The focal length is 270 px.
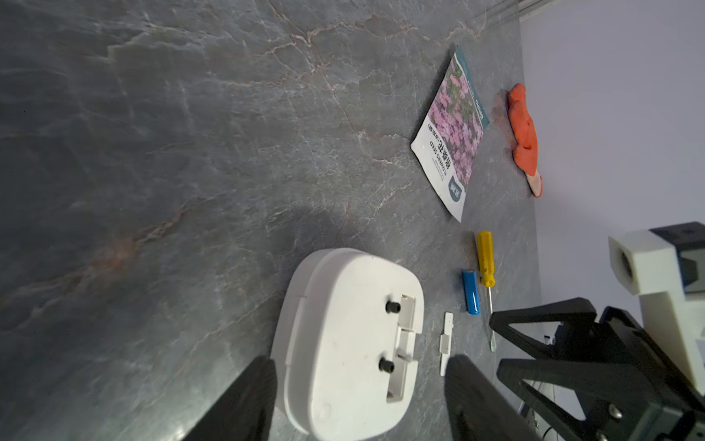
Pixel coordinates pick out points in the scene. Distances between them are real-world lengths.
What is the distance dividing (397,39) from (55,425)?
30.0cm

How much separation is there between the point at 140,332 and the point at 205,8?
14.0cm

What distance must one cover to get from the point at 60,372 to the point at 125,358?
0.67 inches

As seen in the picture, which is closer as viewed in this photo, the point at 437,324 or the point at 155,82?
the point at 155,82

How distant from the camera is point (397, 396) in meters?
0.161

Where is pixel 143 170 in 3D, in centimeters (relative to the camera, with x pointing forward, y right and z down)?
(11.4, -8.6, -1.9)

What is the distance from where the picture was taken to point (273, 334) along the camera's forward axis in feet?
0.497

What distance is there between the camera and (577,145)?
1.818 feet

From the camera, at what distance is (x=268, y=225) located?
151mm

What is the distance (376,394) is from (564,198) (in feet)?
2.051

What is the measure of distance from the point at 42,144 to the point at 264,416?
4.48 inches

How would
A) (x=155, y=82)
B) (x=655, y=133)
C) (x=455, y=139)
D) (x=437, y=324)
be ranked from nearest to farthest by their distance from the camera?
(x=155, y=82), (x=437, y=324), (x=455, y=139), (x=655, y=133)

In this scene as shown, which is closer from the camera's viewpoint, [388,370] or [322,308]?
[322,308]

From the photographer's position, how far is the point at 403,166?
244 mm

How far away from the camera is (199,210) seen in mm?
128

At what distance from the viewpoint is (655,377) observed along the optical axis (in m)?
0.146

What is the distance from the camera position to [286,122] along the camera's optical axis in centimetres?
16.1

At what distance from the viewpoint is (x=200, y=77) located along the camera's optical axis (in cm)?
12.9

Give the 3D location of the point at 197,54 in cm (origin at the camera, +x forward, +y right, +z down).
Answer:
(12.9, -7.3, -7.3)

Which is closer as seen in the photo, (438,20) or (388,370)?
(388,370)

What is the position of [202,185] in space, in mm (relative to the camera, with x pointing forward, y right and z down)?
(129, -70, -15)

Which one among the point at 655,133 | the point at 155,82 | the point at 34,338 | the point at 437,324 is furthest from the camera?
the point at 655,133

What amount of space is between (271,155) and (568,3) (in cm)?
74.2
